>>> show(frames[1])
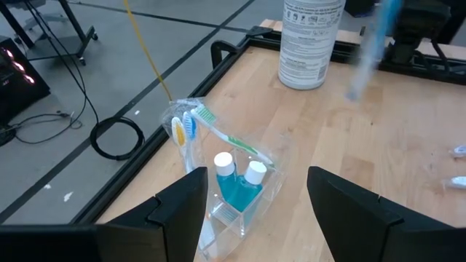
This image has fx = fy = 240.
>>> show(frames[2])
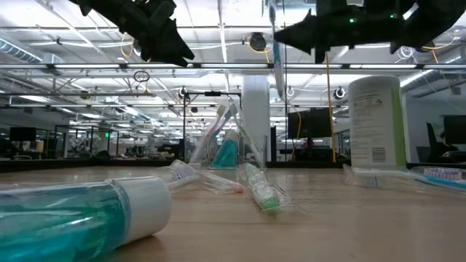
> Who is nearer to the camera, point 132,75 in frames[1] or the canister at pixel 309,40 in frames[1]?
The canister at pixel 309,40 in frames[1]
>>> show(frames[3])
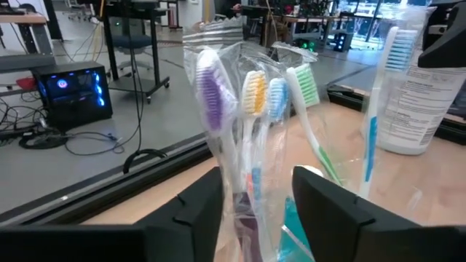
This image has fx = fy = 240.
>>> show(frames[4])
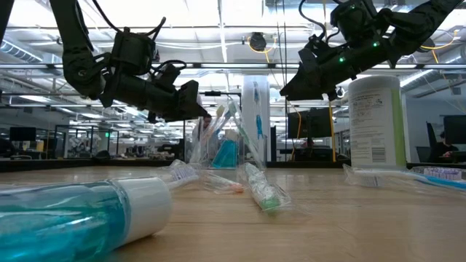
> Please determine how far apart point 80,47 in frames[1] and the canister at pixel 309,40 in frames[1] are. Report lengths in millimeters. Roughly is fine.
2570 mm
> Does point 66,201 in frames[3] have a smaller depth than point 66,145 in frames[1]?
Yes
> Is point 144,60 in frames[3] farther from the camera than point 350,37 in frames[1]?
Yes
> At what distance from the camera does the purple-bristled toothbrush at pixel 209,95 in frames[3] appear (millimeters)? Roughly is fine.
114 mm
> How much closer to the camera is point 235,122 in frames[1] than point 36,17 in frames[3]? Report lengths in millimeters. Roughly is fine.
1263 mm
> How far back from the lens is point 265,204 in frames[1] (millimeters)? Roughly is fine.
339 mm
